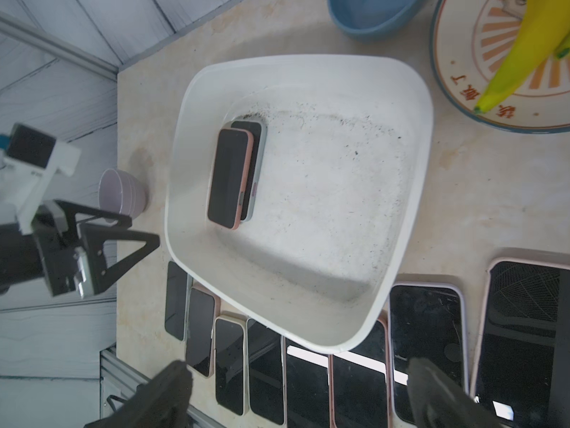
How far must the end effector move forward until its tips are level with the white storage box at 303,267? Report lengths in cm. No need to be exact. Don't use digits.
twenty-two centimetres
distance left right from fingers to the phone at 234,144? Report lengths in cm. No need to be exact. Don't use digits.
left: eleven centimetres
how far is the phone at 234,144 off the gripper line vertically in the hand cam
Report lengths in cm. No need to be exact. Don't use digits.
up: two centimetres
